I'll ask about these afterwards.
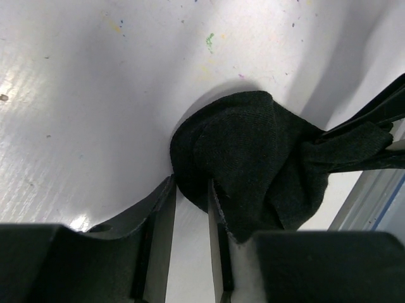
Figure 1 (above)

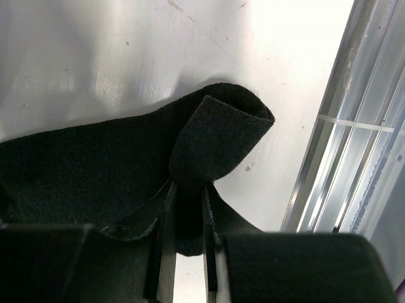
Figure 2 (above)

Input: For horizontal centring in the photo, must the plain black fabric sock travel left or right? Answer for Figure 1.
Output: left
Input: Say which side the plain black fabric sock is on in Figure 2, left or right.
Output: left
